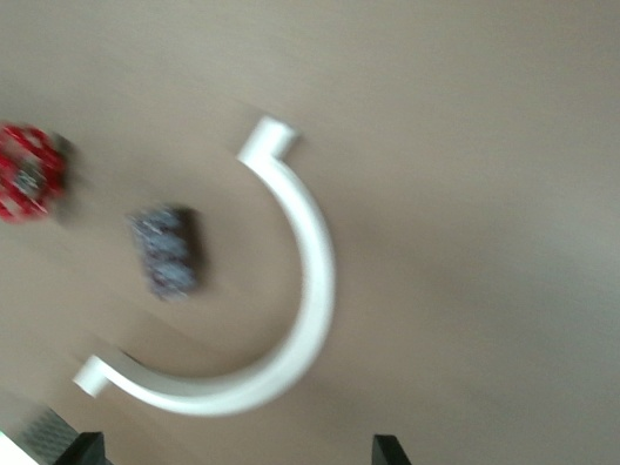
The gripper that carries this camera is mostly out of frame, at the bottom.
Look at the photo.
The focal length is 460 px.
Input: sideways move needed to align with the white curved bracket at (318,294)?
A. 3.8 cm left
B. 3.8 cm right
Output: B
Input: distance left right from fingers to the red valve at (9,174)?
A. 12.0 cm left
B. 12.0 cm right
Output: A
Input: Measured only along the gripper's pointing direction, how far away from the fingertips is the white curved bracket at (318,294)?
A. 13.7 cm
B. 8.7 cm
Output: B
Input: How far does the arm still need to advance before the fingertips are even with the red valve at (9,174)?
A. 15.0 cm
B. 7.4 cm
Output: B
